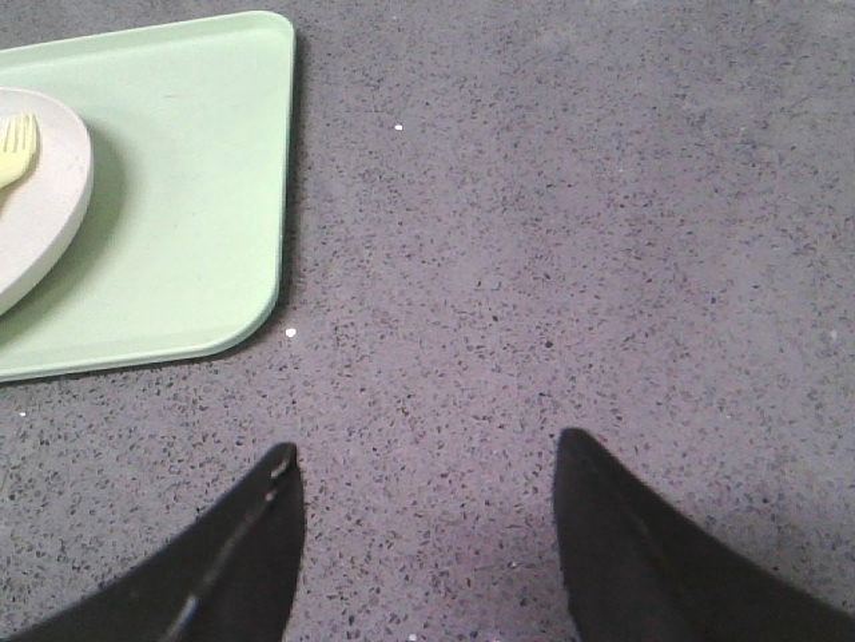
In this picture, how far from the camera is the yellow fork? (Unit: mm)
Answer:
Its depth is about 396 millimetres.
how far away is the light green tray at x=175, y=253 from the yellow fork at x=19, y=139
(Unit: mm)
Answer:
roughly 151 millimetres
